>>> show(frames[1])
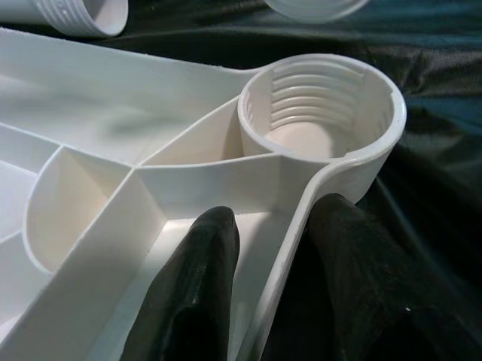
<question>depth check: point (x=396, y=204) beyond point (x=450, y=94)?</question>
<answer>no</answer>
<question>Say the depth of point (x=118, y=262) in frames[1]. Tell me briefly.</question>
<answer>Roughly 0.110 metres from the viewpoint.</answer>
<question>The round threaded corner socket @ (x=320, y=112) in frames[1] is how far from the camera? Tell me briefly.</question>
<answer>Roughly 0.140 metres.</answer>
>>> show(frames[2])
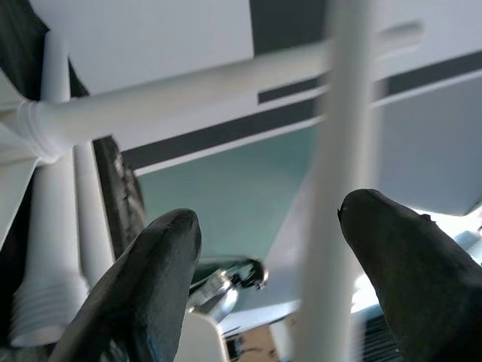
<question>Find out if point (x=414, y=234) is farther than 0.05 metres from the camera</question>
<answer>yes</answer>
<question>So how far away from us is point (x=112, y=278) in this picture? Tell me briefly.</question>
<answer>Depth: 0.062 metres.</answer>
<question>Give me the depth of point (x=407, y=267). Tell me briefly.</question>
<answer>Maybe 0.068 metres.</answer>
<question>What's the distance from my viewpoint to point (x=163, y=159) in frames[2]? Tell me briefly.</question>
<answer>0.828 metres, roughly.</answer>
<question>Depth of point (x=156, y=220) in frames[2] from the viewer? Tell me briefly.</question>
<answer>0.085 metres.</answer>
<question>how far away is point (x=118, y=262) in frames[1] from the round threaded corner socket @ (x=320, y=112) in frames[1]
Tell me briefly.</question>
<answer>The distance is about 0.105 metres.</answer>
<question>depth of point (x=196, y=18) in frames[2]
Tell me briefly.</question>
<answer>Looks like 0.515 metres.</answer>
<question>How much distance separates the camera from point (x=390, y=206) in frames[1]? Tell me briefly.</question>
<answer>Looks like 0.120 metres.</answer>
